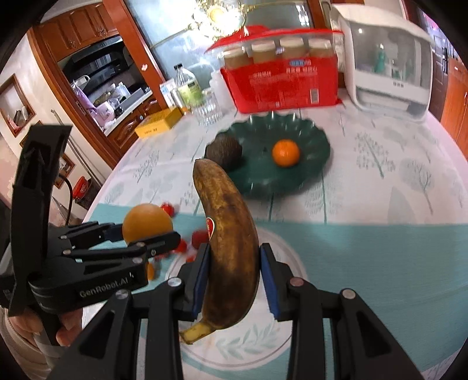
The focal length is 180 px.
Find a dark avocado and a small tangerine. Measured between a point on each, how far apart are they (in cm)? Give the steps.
Dark avocado: at (224, 150), depth ≈ 29.1 cm
Small tangerine: at (286, 153), depth ≈ 27.0 cm
Gap in the image plane ≈ 10.0 cm
Depth gap = 29.1 - 27.0 = 2.1 cm
Total distance = √(gap in the image plane² + depth gap²) = √(10.0² + 2.1²) = 10.2 cm
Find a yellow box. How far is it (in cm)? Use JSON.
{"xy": [159, 124], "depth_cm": 55.1}
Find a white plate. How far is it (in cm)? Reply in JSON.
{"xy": [263, 345], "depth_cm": 15.5}
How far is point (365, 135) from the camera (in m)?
0.29
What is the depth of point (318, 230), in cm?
21.9
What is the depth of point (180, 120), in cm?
58.7
